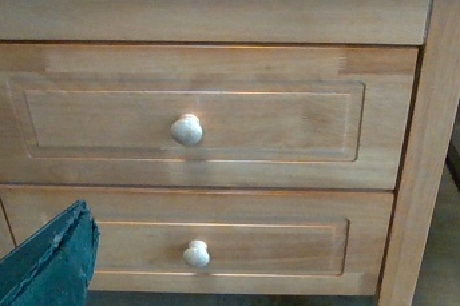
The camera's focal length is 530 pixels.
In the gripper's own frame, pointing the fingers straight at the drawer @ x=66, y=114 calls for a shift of 170 millimetres left and 170 millimetres down.
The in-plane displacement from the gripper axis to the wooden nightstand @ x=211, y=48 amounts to 44 millimetres left and 109 millimetres down.
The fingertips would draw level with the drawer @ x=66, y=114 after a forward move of 304 millimetres.
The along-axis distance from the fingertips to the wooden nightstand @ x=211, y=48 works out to 304 millimetres.
